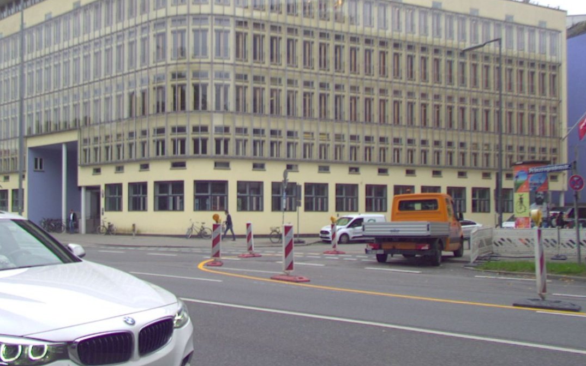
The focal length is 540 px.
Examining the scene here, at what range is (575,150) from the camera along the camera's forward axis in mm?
56027

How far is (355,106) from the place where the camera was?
39514 millimetres

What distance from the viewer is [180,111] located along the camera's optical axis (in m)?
34.3

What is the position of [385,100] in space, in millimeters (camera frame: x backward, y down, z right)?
(-40997, -5774, 6451)

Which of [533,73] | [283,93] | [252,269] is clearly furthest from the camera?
[533,73]

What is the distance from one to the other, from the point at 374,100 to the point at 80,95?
2151cm

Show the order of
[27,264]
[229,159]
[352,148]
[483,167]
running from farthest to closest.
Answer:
[483,167] > [352,148] > [229,159] > [27,264]

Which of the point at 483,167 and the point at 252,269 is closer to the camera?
the point at 252,269

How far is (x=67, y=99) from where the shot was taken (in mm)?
39297

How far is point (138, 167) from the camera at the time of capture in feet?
116

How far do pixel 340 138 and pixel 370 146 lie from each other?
247 centimetres

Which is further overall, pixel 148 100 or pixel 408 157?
pixel 408 157

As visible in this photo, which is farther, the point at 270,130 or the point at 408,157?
the point at 408,157

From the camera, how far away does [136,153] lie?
116 feet

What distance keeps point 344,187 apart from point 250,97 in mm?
9270

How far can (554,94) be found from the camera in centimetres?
5043

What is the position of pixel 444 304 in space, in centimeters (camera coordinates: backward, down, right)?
(-941, 194, 243)

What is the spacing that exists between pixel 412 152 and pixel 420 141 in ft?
3.30

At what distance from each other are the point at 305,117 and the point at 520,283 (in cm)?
2556

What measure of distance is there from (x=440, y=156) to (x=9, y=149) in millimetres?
35217

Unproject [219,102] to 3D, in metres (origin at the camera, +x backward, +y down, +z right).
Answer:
(-39.96, -5.74, -5.44)

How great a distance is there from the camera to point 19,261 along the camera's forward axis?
475cm

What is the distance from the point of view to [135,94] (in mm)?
35560
